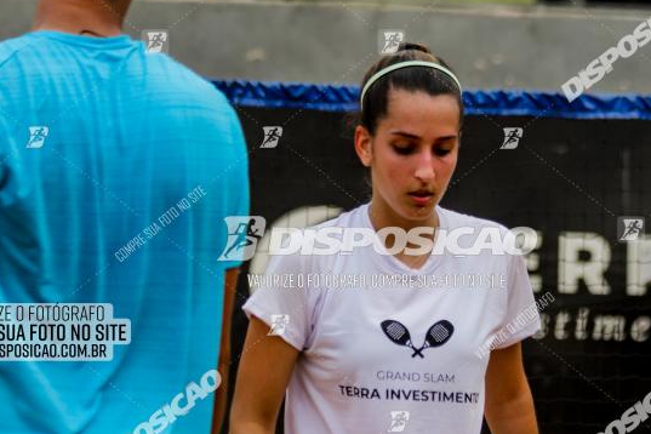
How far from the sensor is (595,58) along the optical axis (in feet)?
58.1

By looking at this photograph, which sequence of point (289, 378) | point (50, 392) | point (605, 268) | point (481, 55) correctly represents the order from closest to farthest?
point (50, 392), point (289, 378), point (605, 268), point (481, 55)

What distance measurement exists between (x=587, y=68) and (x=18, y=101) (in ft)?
44.0

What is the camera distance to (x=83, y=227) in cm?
453

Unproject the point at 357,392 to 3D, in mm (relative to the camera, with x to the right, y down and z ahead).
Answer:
(74, 412, 6619)

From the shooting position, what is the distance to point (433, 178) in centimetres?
670

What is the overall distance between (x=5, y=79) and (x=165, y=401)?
23.8 inches

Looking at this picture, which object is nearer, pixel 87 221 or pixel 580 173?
pixel 87 221

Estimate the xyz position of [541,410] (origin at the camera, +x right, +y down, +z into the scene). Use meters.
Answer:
(1.10, 0.99, 14.36)

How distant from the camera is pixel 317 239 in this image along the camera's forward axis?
6.75 meters

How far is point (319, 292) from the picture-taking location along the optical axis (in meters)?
6.61

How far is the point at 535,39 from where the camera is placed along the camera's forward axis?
1787 cm

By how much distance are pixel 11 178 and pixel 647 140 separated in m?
10.5

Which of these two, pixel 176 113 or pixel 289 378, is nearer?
pixel 176 113

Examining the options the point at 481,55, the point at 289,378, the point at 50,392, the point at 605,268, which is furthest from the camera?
the point at 481,55

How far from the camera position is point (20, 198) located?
4.43 metres

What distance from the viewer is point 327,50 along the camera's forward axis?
17.5 metres

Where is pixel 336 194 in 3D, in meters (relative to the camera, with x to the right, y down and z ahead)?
(0.05, -0.11, 14.05)

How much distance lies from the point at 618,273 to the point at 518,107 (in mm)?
3716

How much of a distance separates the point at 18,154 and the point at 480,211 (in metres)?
10.5

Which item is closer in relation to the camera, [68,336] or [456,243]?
[68,336]

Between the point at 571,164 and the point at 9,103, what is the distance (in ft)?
34.9

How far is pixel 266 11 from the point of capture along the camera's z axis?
57.3 ft
